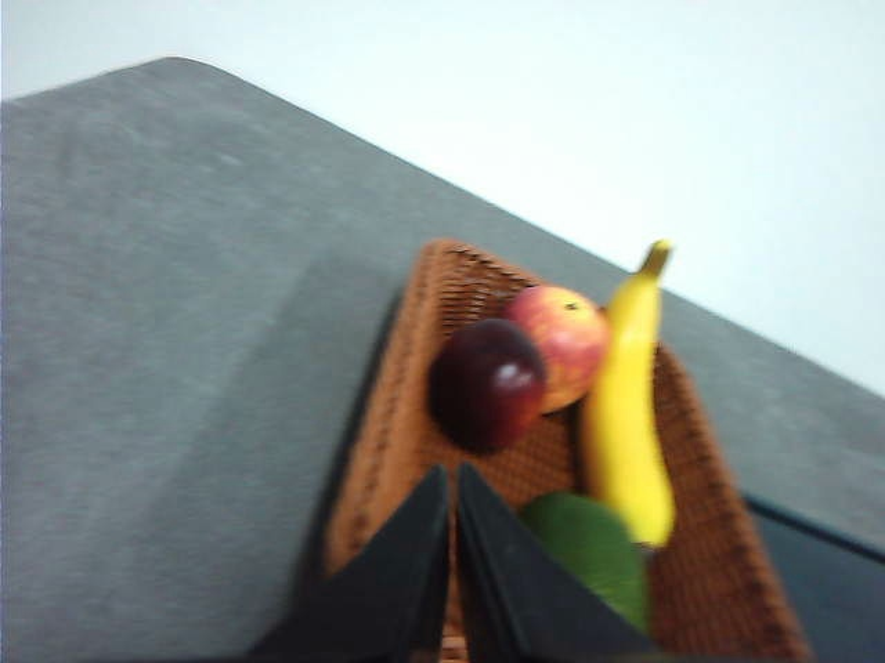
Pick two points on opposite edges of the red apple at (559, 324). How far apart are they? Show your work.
Actual span ~ 6.9 cm
Edges: (545, 285), (584, 393)
Span in the image = sqrt((584 - 545)**2 + (393 - 285)**2) = 115 px
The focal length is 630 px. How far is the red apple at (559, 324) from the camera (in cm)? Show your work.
Depth = focal length * actual span / span in the image = 630 * 6.9 / 115 = 37.8 cm
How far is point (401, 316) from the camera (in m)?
0.303
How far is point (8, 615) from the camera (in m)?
0.185
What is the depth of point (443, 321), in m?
0.395
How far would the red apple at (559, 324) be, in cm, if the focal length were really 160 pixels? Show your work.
Depth = focal length * actual span / span in the image = 160 * 6.9 / 115 = 9.6 cm
